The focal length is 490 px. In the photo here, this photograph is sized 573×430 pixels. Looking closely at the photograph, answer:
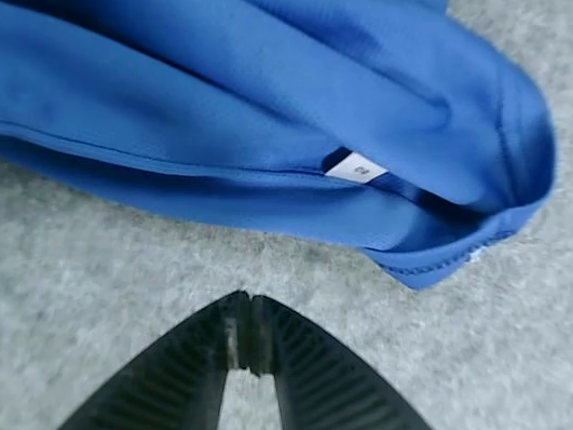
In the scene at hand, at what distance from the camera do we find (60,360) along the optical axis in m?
0.16

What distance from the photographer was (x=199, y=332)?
0.11 metres

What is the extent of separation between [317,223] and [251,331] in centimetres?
3.8

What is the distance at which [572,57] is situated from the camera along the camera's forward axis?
16.2cm

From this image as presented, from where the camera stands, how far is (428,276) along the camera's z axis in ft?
0.50

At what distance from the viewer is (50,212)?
154 mm

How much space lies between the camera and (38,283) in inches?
6.18

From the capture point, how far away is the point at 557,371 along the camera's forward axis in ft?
0.58

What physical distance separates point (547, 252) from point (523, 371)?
0.04 meters

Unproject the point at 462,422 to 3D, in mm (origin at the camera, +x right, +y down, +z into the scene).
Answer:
(63, 74, 176)

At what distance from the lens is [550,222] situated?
0.17 metres

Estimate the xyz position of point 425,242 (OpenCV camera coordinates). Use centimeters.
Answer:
(4.2, 0.8, 14.6)

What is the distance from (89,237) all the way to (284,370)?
3.43 inches

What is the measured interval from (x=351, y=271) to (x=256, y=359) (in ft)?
0.19

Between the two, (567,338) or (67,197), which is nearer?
(67,197)

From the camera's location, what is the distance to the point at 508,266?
0.17 meters

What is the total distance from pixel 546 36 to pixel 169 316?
15.5cm

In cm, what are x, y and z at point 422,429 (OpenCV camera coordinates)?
(2.2, 3.5, 8.1)

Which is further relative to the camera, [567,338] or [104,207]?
[567,338]

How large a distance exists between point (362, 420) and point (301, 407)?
0.037ft
